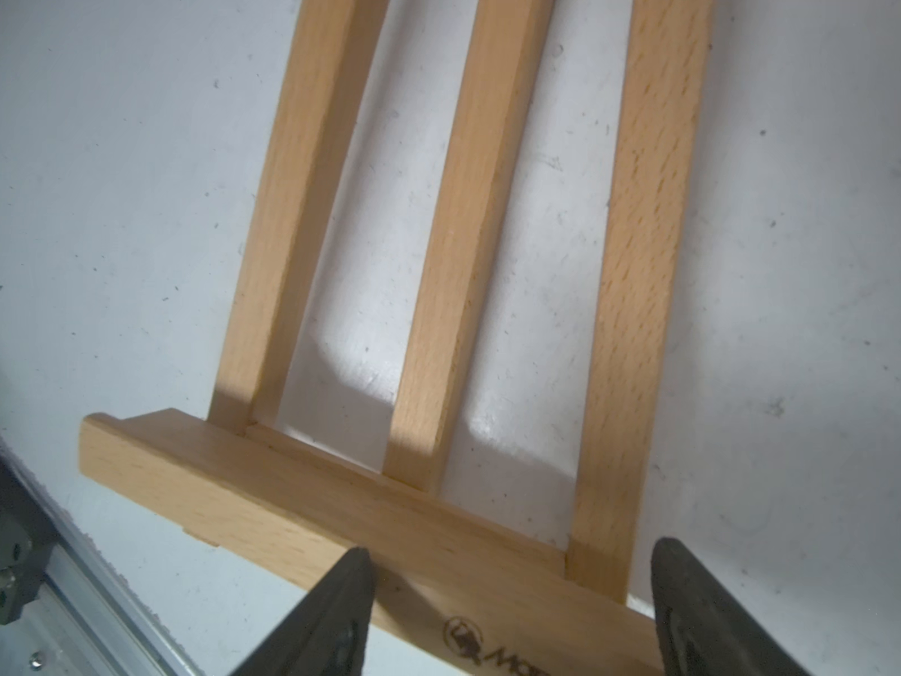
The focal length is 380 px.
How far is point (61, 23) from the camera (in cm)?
19.4
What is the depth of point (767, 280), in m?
0.110
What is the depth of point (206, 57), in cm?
16.6
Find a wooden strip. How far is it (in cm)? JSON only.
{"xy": [512, 24], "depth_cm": 11.3}
